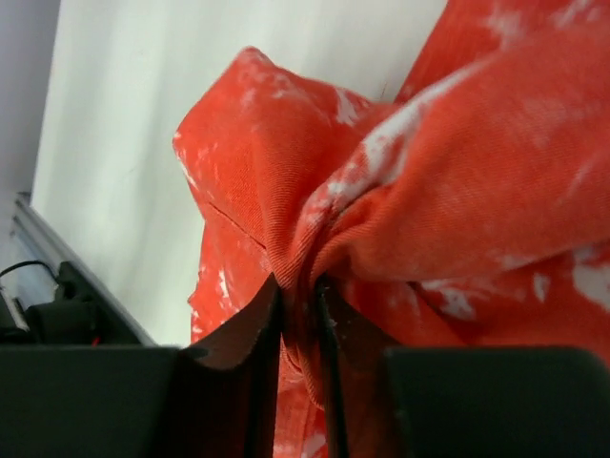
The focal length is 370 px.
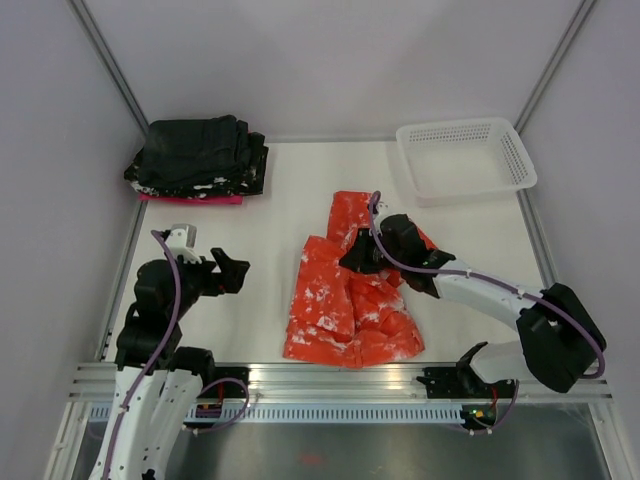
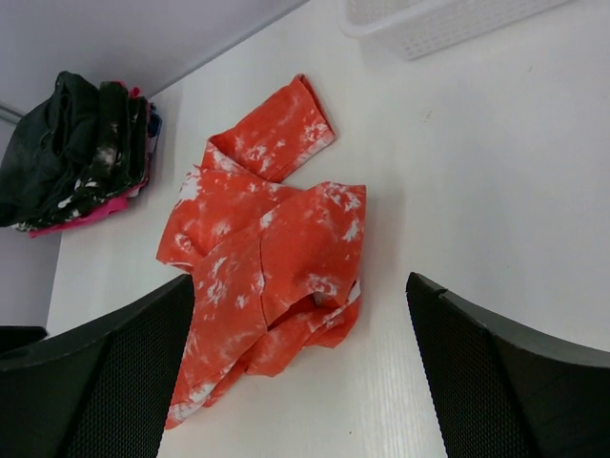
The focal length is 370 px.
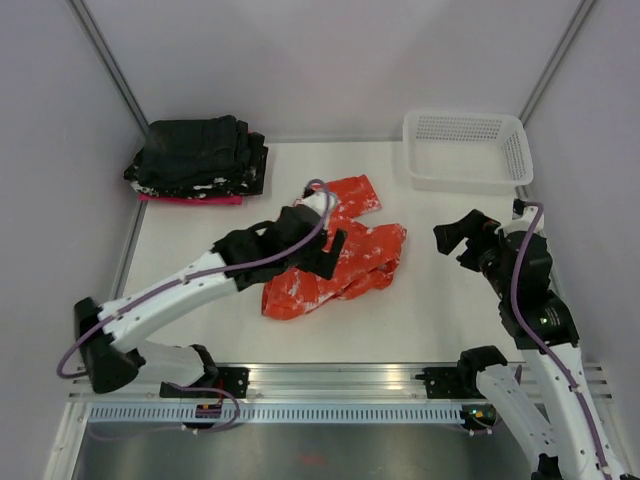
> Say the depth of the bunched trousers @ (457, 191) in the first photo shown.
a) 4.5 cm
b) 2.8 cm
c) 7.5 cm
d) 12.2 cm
d) 12.2 cm
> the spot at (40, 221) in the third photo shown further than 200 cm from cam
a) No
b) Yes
a) No
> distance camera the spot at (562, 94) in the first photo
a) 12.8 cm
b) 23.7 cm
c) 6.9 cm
a) 12.8 cm
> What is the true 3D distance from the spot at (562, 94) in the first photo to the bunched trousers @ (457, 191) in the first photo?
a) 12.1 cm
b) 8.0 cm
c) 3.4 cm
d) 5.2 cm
d) 5.2 cm
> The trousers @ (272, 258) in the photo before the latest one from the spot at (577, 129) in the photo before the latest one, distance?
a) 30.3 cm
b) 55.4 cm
a) 30.3 cm
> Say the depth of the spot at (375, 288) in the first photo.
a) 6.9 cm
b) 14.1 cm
b) 14.1 cm
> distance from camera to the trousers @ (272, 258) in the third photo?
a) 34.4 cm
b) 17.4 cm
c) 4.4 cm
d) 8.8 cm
a) 34.4 cm
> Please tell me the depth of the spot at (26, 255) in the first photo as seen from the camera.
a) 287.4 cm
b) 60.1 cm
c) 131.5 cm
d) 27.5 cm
b) 60.1 cm
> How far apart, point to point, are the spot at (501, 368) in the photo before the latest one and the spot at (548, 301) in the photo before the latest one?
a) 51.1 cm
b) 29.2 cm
b) 29.2 cm
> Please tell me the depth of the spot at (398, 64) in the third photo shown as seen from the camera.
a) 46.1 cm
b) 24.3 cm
a) 46.1 cm
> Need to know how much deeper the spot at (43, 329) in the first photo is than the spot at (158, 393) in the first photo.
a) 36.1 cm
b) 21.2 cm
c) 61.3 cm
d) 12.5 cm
a) 36.1 cm
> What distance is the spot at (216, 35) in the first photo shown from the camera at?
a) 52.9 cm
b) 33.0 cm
b) 33.0 cm
